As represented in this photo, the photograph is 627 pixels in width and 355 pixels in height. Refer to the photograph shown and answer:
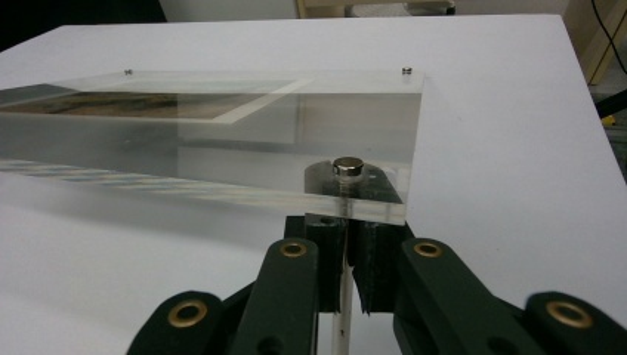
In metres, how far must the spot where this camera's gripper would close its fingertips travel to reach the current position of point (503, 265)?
0.096

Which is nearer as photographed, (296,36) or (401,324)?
(401,324)

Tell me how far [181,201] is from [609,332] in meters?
0.209

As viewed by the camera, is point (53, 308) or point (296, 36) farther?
point (296, 36)

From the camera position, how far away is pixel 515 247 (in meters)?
0.156

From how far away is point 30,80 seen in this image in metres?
0.415

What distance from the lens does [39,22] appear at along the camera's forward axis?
0.889m

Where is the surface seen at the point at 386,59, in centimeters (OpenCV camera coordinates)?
(7.2, -11.4, 31.3)

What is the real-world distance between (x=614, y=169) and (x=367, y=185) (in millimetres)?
184

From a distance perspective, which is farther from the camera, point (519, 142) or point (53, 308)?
point (519, 142)

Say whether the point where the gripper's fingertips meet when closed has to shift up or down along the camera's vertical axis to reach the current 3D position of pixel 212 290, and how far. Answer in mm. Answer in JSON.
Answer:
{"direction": "down", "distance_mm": 51}

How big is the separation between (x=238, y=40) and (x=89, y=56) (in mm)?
226

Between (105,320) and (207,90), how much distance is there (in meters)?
0.211

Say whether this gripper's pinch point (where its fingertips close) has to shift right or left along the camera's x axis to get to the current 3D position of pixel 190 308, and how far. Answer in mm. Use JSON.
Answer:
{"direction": "left", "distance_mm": 31}

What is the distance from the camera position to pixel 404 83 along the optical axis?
0.276 meters

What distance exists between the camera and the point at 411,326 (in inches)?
2.73

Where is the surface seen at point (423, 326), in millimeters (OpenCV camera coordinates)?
(22, 30, 64)

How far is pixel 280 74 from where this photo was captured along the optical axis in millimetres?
321

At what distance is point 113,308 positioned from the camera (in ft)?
0.530

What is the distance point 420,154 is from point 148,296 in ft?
0.590

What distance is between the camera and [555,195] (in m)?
0.175

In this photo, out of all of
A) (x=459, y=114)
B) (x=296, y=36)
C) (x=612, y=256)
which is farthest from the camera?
(x=296, y=36)

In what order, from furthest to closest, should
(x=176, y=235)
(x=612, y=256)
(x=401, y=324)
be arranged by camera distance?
(x=176, y=235) > (x=612, y=256) > (x=401, y=324)

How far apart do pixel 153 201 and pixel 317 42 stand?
10.09 inches

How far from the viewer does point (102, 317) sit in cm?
15.9

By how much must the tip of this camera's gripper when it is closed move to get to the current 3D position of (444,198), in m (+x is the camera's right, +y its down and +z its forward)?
(0.066, 0.006, 0.071)

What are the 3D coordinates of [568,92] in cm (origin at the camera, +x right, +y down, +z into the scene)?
(19.1, -6.3, 23.9)
